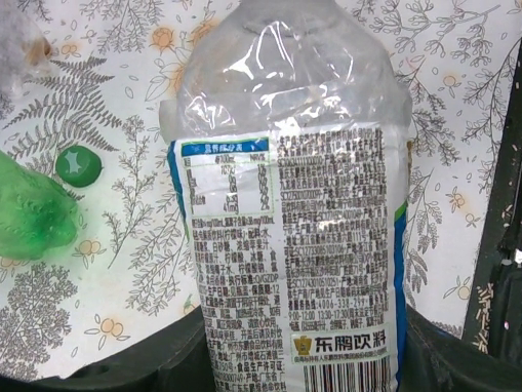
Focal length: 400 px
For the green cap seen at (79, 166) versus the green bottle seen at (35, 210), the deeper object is the green cap.
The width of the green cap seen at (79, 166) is 31 millimetres.
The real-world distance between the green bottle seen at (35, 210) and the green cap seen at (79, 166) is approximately 56 millimetres.
